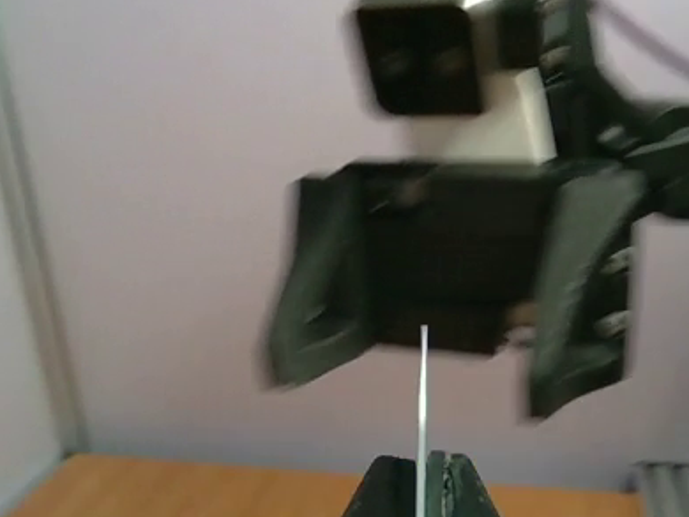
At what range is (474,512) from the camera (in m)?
0.074

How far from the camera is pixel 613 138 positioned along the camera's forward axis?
0.290m

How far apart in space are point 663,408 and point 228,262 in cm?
52.3

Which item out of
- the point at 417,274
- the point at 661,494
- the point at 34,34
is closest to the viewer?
the point at 417,274

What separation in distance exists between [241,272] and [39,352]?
0.977 ft

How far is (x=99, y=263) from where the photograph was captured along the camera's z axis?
34.37 inches

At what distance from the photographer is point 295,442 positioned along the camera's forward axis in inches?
34.46

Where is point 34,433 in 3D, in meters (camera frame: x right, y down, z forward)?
(-0.388, 0.221, 0.915)

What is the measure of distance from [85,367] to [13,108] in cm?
33.3

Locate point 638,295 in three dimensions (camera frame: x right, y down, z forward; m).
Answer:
(0.313, 0.040, 0.709)

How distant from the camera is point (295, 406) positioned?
0.866m

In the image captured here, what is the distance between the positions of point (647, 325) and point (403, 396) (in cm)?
28.8

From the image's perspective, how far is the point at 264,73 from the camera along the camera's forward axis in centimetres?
74.1

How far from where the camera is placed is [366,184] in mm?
252

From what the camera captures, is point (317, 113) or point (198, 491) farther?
point (198, 491)

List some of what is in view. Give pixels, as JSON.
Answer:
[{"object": "card", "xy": [421, 422]}]

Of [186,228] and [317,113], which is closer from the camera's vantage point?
[317,113]

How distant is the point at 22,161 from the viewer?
849mm
